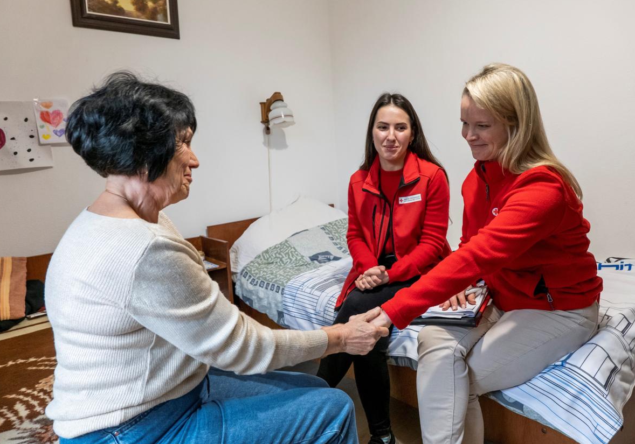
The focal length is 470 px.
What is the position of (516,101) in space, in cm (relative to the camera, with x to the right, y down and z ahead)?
(59, -36, 139)

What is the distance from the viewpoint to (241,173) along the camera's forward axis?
3.19 meters

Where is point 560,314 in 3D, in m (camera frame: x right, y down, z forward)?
(0.74, 0.28, 1.44)

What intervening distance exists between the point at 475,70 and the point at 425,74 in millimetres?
358

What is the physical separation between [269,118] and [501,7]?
153 cm

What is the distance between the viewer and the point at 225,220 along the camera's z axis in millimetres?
3157

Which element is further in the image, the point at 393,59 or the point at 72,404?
the point at 393,59

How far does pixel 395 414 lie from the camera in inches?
79.8

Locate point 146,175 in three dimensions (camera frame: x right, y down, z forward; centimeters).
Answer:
(-39, -11, 108)

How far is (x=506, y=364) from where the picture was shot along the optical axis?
1412 millimetres

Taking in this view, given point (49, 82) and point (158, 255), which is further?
point (49, 82)

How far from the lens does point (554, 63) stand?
2471mm

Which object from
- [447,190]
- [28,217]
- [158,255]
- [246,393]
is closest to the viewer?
[158,255]

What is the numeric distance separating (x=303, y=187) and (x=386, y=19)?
131cm

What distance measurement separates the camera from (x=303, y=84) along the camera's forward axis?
3500mm

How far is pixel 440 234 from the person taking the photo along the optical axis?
2.03 meters

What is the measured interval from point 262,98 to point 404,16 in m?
1.09

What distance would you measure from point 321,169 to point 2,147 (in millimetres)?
2087

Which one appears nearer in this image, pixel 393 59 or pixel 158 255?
pixel 158 255

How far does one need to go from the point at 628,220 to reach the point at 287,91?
7.43 feet

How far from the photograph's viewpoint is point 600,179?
2.42 meters

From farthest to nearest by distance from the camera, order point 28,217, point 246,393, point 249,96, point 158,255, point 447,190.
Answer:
point 249,96, point 28,217, point 447,190, point 246,393, point 158,255

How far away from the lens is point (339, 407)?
3.80 ft
